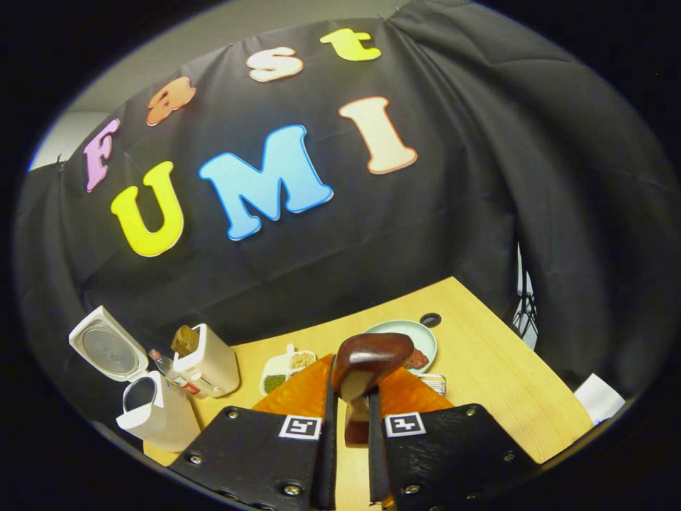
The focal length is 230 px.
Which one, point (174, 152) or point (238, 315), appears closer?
point (174, 152)

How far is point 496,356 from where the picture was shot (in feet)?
1.126

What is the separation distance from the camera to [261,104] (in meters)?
0.510

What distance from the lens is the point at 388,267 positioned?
722 mm

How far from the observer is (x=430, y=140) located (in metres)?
0.594

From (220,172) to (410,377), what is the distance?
700 mm

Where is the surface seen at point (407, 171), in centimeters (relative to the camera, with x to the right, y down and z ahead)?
(20.0, -28.9, 62.7)

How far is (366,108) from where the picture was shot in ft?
1.794

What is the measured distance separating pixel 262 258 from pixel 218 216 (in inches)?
8.03

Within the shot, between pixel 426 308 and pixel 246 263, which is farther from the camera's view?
pixel 246 263

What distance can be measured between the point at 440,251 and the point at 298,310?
20.81 inches

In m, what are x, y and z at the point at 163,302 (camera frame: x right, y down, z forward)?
(-0.660, 0.192, 0.637)

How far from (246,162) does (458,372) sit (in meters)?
0.796

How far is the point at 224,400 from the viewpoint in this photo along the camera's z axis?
0.440 meters

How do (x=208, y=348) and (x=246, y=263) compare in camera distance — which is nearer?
(x=208, y=348)

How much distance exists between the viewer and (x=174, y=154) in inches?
19.80

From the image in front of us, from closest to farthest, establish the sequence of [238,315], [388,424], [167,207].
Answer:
[388,424]
[167,207]
[238,315]

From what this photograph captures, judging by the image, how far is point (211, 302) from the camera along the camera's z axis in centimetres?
67.8

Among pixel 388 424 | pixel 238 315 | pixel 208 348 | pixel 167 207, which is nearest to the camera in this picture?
pixel 388 424

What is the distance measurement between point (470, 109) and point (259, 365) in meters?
1.093

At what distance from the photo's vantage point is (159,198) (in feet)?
1.731

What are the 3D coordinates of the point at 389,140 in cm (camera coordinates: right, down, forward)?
(14.0, -38.6, 58.7)

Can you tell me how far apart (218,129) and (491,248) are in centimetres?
98.0
